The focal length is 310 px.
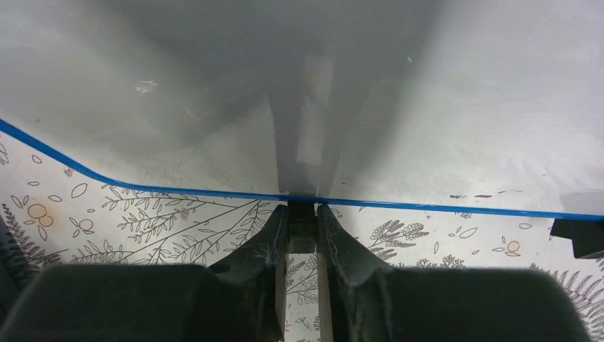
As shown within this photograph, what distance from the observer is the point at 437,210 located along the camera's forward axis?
0.177 metres

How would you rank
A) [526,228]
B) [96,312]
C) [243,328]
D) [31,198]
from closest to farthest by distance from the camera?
[96,312]
[243,328]
[31,198]
[526,228]

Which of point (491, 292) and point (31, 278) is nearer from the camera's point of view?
point (491, 292)

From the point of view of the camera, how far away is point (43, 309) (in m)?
0.031

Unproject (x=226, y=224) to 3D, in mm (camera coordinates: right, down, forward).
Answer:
(-43, 27, 168)

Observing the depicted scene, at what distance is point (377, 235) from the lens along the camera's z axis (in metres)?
0.178

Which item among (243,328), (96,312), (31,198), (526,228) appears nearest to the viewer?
(96,312)

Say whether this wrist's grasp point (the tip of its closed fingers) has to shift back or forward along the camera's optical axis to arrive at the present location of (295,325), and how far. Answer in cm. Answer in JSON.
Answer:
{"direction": "forward", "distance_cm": 3.6}

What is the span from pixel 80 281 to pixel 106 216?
0.499ft

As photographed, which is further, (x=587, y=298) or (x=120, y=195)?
(x=587, y=298)

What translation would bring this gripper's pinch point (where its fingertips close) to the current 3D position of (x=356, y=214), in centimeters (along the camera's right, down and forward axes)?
(3.0, 0.4, 2.4)

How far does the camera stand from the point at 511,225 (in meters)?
0.184

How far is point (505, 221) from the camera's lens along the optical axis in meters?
0.183

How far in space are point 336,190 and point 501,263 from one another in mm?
117

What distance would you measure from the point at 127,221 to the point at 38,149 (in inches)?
2.14

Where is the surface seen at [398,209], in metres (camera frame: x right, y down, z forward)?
(0.053, 0.020, 0.175)

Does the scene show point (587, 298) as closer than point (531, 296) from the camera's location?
No

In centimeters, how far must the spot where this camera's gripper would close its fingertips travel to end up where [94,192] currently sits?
10.9

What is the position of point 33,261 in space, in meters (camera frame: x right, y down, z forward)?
(-0.146, 0.046, 0.163)

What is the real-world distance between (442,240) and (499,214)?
37mm

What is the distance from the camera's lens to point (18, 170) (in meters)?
0.153

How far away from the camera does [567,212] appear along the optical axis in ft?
0.589

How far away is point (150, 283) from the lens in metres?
0.033

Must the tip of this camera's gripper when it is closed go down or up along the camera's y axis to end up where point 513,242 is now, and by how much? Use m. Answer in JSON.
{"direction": "down", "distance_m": 0.023}

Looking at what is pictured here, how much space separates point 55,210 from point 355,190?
0.157m

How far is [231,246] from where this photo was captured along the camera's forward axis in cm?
17.1

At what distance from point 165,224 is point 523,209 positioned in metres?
0.203
